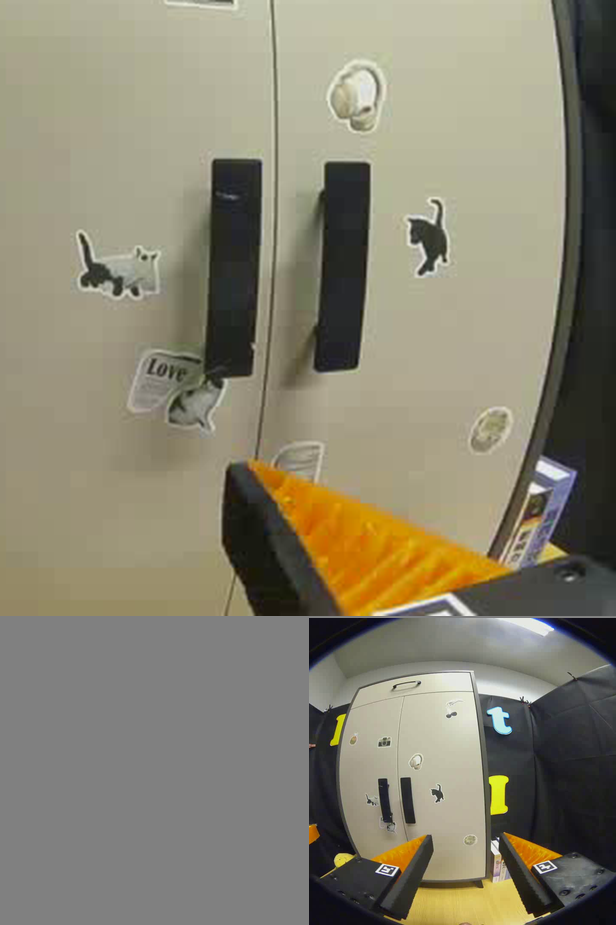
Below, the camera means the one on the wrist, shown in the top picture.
Between the spot at pixel (9,7) and the pale grey double-door shoe cabinet near (71,488), the one lying at greater depth is the pale grey double-door shoe cabinet near (71,488).
Between the spot at pixel (375,596) and the spot at pixel (172,532), the one lying at greater depth is the spot at pixel (172,532).
The spot at pixel (472,413) sits 0.511m from the camera.
The camera sees the spot at pixel (208,526) at a depth of 0.453m.
The distance from the camera to the spot at pixel (105,552) is 0.431m.
The distance from the camera to the spot at pixel (373,273) comes out to 0.446m.
